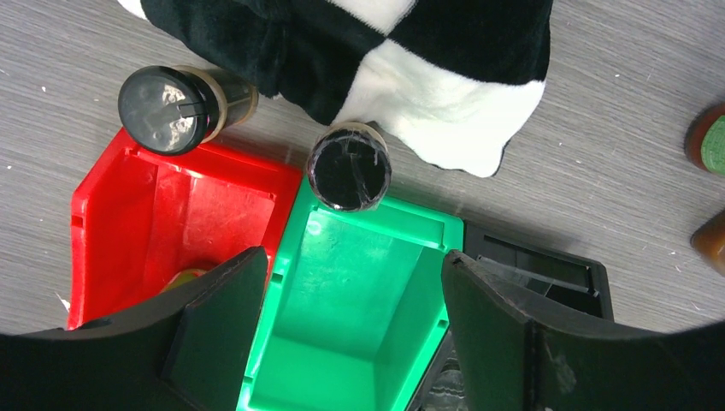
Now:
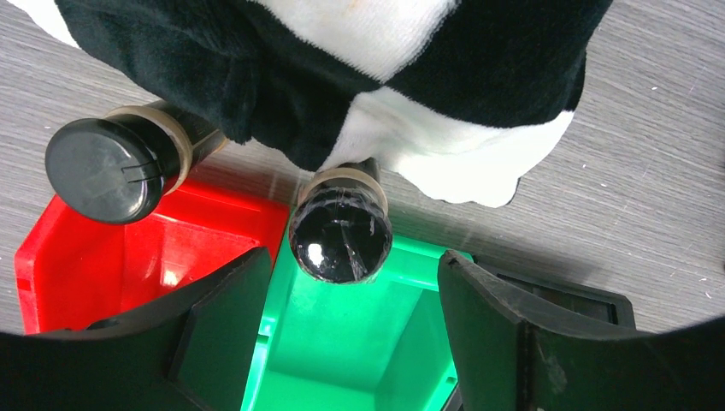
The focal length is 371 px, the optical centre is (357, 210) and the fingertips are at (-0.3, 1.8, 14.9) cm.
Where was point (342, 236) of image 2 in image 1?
[351, 167]
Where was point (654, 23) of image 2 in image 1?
[613, 20]
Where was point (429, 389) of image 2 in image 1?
[419, 345]
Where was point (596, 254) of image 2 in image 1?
[574, 227]
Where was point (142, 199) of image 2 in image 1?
[191, 131]
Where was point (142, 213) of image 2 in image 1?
[189, 146]
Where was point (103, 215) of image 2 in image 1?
[158, 145]
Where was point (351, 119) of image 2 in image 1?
[360, 75]
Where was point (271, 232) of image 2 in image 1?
[287, 189]
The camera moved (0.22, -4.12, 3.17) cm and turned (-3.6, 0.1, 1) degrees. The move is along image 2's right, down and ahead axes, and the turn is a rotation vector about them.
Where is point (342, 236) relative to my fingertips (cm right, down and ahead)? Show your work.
Same point in image 1: (351, 167)
Lens distortion: small
With the camera's turn undone = (351, 167) rotated by (3.6, -0.1, -1) degrees = (349, 143)
Shift in y = 143 − 236 = -93 px
Pixels from centre = 143 − 210 = -67 px
Depth = (focal length × move down − pixels from centre × move ahead) / shift = (371 × (-4.12) − (-67) × 3.17) / (-93) = (-1528.52 − (-212.39)) / (-93) = -1316.13 / (-93) = 14.2 cm
Right of the camera = (x − centre x) × depth / focal length = (342 − 357) × 14.2 / 371 = -0.6 cm
Down from the camera = (y − centre y) × depth / focal length = (236 − 210) × 14.2 / 371 = 1.0 cm
From the fingertips = (right, down, depth) − fingertips = (-0.6, 1.0, 14.2) − (-0.3, 1.8, 14.9) = (-0.3, -0.8, -0.7) cm
Would closing now pinch that exact spot? maybe
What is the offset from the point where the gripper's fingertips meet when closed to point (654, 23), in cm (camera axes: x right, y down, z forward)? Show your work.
Same point in image 1: (613, 20)
Lens distortion: small
With the camera's turn undone = (613, 20) rotated by (3.6, -0.1, -1) degrees = (617, -15)
Shift in y = -15 − 23 = -38 px
Pixels from centre = -15 − 210 = -225 px
Depth = (focal length × move down − pixels from centre × move ahead) / shift = (371 × (-4.12) − (-225) × 3.17) / (-38) = (-1528.52 − (-713.25)) / (-38) = -815.27 / (-38) = 21.5 cm
Right of the camera ≈ 17.4 cm
Down from the camera ≈ -10.9 cm
From the fingertips = (right, down, depth) − fingertips = (17.4, -10.9, 21.5) − (-0.3, 1.8, 14.9) = (17.7, -12.7, 6.6) cm
Would closing now pinch that exact spot? no
